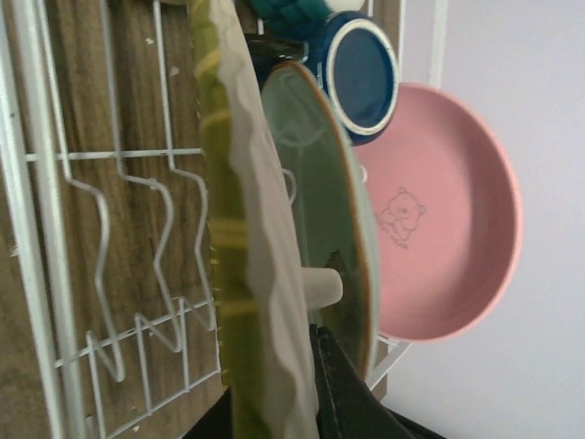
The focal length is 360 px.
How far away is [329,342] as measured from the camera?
8.0 centimetres

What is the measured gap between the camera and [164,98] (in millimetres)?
233

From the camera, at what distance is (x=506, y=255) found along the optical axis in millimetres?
216

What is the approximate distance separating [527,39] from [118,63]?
436mm

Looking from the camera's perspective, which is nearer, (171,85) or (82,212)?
(82,212)

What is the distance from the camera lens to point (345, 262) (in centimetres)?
12.9

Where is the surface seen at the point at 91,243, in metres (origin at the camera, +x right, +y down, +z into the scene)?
(-0.119, 0.015, 0.212)

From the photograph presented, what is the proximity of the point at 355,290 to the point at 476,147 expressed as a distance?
0.158 metres

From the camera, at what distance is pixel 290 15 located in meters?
0.253

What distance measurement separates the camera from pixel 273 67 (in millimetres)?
202

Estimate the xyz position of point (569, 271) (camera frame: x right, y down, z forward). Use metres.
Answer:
(0.340, 0.063, 0.431)

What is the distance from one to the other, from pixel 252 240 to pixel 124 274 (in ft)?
0.655

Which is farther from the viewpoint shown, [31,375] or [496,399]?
[496,399]

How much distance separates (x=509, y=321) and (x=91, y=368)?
0.507 metres

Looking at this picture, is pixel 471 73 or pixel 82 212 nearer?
pixel 82 212

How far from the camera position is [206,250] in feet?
0.916

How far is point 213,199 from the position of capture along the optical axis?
6.5 cm

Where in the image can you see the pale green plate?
(320, 183)
